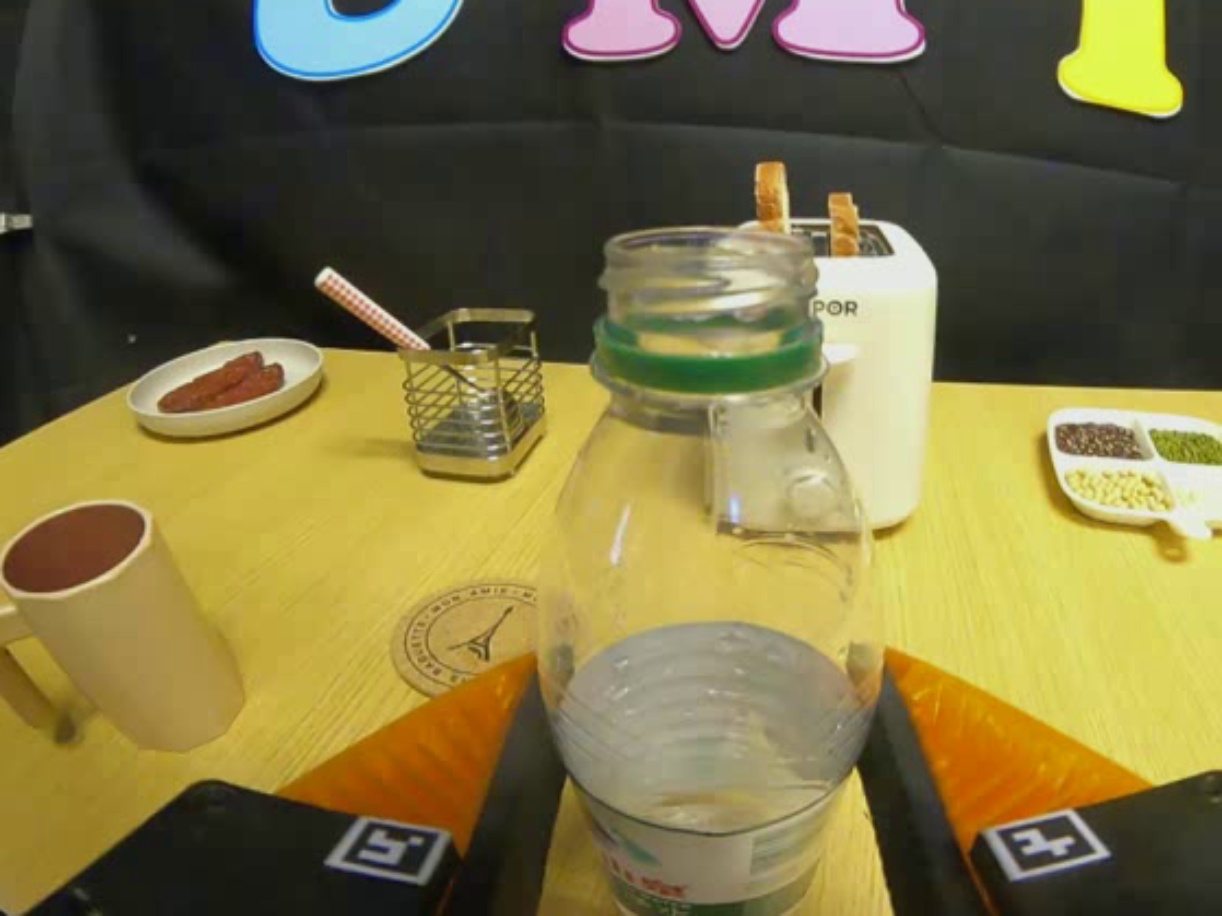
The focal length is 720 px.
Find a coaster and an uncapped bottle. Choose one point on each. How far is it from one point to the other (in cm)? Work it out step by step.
Coaster: at (460, 637), depth ≈ 28.2 cm
Uncapped bottle: at (709, 580), depth ≈ 9.2 cm
Difference in the image plane ≈ 15.2 cm
Depth difference = 28.2 - 9.2 = 19.0 cm
Straight-line distance = √(difference in the image plane² + depth difference²) = √(15.2² + 19.0²) = 24.3 cm
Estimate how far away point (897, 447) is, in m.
0.357
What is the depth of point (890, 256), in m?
0.356
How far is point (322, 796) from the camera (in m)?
0.076
